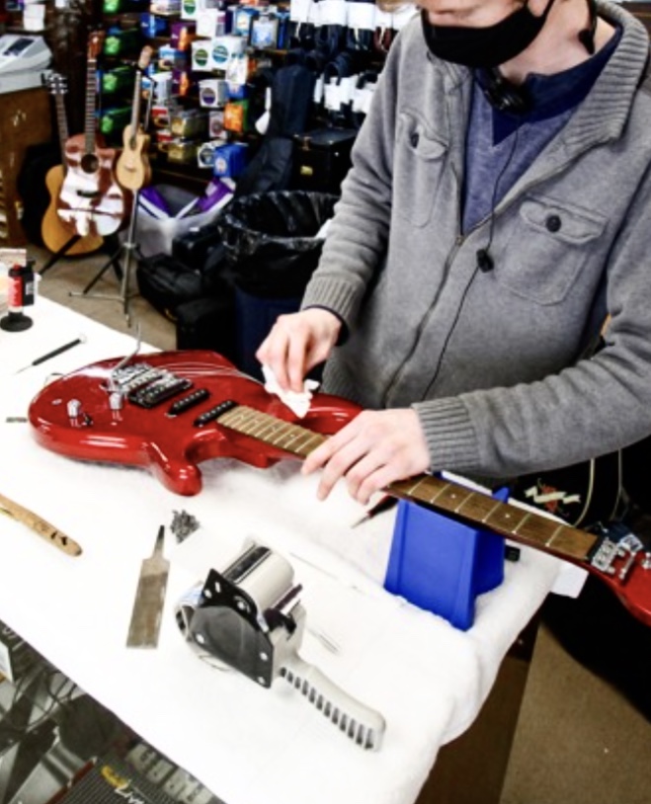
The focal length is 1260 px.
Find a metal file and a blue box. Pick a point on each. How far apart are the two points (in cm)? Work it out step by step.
Metal file: pixel (149, 598), depth ~ 136.5 cm
Blue box: pixel (443, 562), depth ~ 135.0 cm
Gap in the image plane ~ 32.0 cm
Depth gap = 136.5 - 135.0 = 1.5 cm
Distance = sqrt(gap in the image plane**2 + depth gap**2) = sqrt(32.0**2 + 1.5**2) = 32.0 cm
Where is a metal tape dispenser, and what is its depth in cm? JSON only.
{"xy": [269, 636], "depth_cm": 125.9}
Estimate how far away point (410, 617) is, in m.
1.365
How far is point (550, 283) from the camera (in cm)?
145.8
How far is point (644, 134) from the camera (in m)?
1.386
